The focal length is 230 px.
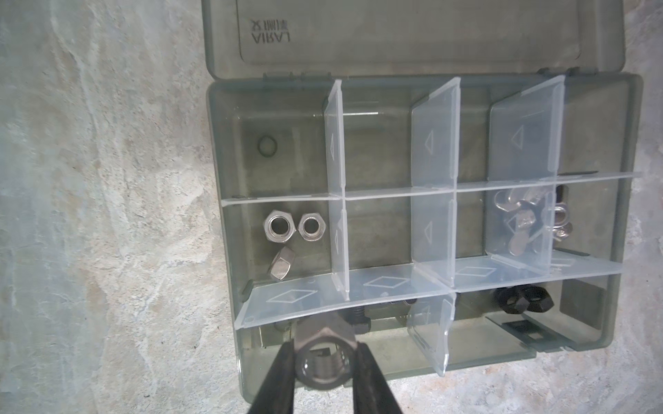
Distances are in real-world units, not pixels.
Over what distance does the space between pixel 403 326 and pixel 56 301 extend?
293 millimetres

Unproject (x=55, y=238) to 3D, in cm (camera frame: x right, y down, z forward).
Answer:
(-20.4, 1.3, 17.8)

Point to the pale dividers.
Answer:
(337,179)

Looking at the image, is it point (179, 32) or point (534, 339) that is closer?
point (179, 32)

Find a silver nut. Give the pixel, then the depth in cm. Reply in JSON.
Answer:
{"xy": [324, 362], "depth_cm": 9.5}

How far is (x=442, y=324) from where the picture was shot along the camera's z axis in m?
0.17

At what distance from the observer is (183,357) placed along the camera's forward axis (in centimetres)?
20.2

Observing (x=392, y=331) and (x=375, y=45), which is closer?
(x=375, y=45)

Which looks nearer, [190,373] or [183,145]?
[183,145]

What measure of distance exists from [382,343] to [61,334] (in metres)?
0.27

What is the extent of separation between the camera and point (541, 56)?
0.20 metres

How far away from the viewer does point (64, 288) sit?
18.3 centimetres

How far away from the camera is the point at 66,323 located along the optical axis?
7.35 inches

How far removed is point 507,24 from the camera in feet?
0.64

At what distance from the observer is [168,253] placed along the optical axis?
0.19 metres

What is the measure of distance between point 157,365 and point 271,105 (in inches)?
8.85

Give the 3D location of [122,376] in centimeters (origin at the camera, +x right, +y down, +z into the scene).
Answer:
(-16.9, 12.5, 19.7)

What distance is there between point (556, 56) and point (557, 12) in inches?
1.27

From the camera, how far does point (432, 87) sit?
155 mm

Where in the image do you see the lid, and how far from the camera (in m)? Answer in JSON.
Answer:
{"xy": [395, 36], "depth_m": 0.186}
